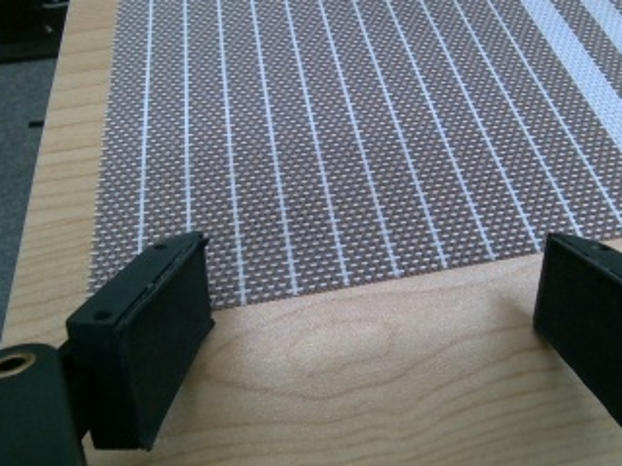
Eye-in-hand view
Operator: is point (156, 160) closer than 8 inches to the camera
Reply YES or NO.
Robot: YES
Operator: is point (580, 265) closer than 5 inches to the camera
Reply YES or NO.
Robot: YES
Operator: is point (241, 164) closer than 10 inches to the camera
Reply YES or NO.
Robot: YES
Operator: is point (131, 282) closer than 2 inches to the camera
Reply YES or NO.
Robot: NO
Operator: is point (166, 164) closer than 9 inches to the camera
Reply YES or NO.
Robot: YES
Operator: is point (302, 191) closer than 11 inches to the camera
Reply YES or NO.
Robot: YES
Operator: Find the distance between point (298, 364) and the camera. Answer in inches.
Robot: It's 3.8 inches away.
